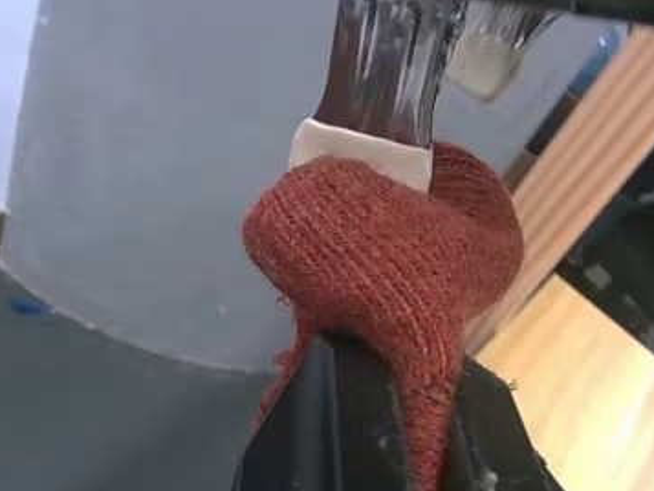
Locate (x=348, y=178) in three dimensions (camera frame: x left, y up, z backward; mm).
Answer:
(-3, 8, -90)

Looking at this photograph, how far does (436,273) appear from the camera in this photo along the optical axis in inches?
3.19

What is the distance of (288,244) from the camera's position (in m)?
0.09

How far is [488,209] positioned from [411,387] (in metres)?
0.04

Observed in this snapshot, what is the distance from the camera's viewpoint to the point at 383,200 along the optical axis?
0.09 meters

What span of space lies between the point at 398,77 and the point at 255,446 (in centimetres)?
5.7

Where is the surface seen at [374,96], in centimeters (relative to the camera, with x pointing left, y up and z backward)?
(-0.6, 2.0, -10.3)

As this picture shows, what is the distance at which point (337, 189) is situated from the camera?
88 mm

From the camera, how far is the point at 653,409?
0.47m

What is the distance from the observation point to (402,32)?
0.10 meters

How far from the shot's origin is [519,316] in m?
0.52

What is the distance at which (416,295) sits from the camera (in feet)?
0.26

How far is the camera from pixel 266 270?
3.61 inches

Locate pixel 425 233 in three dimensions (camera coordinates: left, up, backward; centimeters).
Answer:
(-1.1, 0.1, -8.5)
